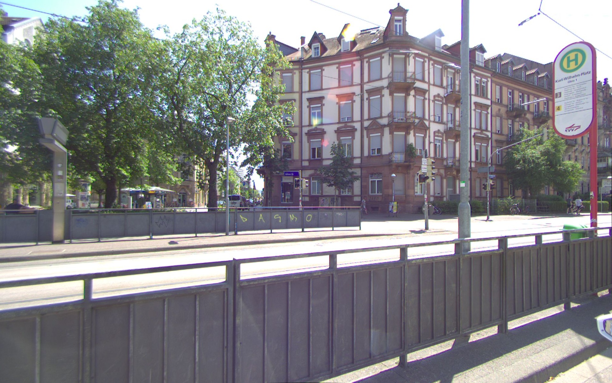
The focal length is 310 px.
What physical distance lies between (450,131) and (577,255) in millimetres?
30999

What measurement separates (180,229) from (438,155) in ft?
93.6

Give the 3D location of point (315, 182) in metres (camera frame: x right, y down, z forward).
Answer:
(0.80, -1.24, 34.08)

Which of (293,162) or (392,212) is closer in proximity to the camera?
(392,212)

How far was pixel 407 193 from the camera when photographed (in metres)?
30.2

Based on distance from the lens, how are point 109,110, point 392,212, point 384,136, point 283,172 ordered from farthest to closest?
point 283,172 → point 384,136 → point 392,212 → point 109,110

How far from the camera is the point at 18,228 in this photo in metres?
8.74

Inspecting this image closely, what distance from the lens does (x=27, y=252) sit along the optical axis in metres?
7.46

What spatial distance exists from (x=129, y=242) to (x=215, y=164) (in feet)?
40.0

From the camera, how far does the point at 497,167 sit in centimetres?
3793

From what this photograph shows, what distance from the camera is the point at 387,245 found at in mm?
9461

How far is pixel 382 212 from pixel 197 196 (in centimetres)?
5414

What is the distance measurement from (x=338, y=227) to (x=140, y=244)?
8.12m

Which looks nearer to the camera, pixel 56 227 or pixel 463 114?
pixel 463 114

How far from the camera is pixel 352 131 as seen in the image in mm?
32262

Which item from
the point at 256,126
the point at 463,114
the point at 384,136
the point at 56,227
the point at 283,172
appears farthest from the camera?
the point at 283,172

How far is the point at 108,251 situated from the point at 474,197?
30293mm

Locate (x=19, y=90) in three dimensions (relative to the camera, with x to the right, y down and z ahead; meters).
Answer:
(-14.16, -4.85, 15.37)

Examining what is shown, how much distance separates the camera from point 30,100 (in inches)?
599

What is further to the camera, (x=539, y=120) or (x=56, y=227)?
(x=539, y=120)

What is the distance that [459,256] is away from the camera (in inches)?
310

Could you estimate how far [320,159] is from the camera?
33.5 meters

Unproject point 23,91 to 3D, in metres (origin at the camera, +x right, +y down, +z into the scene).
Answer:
(-13.69, -4.73, 15.06)
